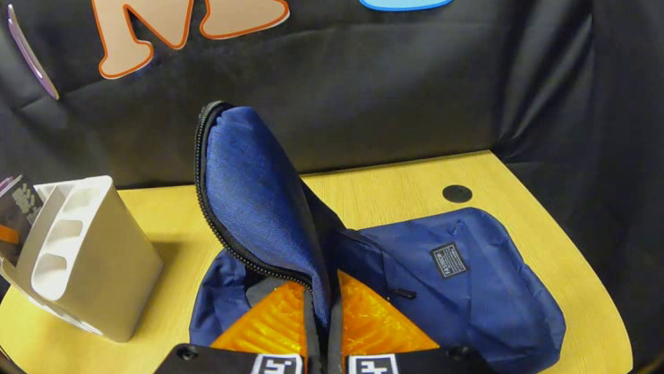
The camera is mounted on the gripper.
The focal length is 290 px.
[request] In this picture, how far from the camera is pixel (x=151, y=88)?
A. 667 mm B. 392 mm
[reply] B
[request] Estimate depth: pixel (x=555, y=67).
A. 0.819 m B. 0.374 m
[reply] B
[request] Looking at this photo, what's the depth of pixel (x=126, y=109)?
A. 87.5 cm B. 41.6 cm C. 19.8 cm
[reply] B
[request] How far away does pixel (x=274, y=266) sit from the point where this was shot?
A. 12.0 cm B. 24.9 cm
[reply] A
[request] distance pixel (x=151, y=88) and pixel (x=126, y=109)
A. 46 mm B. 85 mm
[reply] B
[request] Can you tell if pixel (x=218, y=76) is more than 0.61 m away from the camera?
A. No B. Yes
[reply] A
